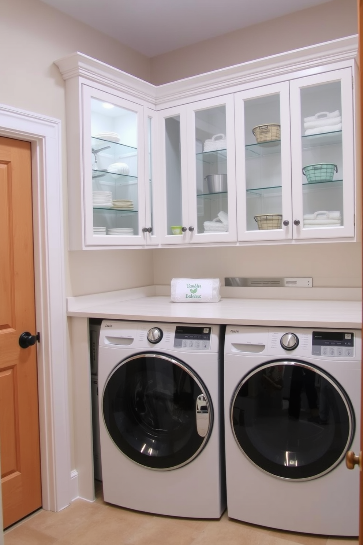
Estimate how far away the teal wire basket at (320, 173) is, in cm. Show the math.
Opposite edges: (302, 173), (337, 170)
Actual size ~ 18.3 cm
Size in pixels = sqrt((337 - 302)**2 + (173 - 170)**2) = 35 px
Focal length ~ 450 px
Depth = focal length * actual size / size in pixels = 450 * 18.3 / 35 = 235.3 cm
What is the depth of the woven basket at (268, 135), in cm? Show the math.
Opposite edges: (252, 133), (280, 129)
Actual size ~ 15.4 cm
Size in pixels = sqrt((280 - 252)**2 + (133 - 129)**2) = 28 px
Depth = focal length * actual size / size in pixels = 450 * 15.4 / 28 = 247.5 cm
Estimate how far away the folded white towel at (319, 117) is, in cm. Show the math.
Opposite edges: (303, 118), (339, 112)
Actual size ~ 18.8 cm
Size in pixels = sqrt((339 - 303)**2 + (118 - 112)**2) = 36 px
Depth = focal length * actual size / size in pixels = 450 * 18.8 / 36 = 235.0 cm
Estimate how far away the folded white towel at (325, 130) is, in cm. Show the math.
Opposite edges: (304, 133), (341, 127)
Actual size ~ 19.4 cm
Size in pixels = sqrt((341 - 304)**2 + (133 - 127)**2) = 37 px
Depth = focal length * actual size / size in pixels = 450 * 19.4 / 37 = 235.9 cm
